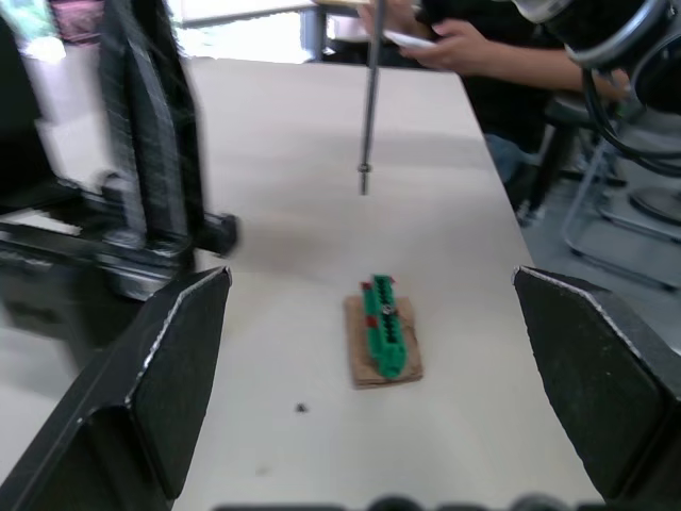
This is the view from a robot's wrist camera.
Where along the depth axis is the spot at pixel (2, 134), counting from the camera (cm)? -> Looks like 12.2 centimetres.
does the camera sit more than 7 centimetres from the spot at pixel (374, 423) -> Yes.
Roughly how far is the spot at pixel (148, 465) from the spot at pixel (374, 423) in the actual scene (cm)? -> 9.8 centimetres
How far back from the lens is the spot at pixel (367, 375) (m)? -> That's 0.158 metres.
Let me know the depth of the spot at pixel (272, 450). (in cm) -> About 13.6 centimetres from the camera.
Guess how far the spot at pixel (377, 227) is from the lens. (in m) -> Close to 0.253 metres.
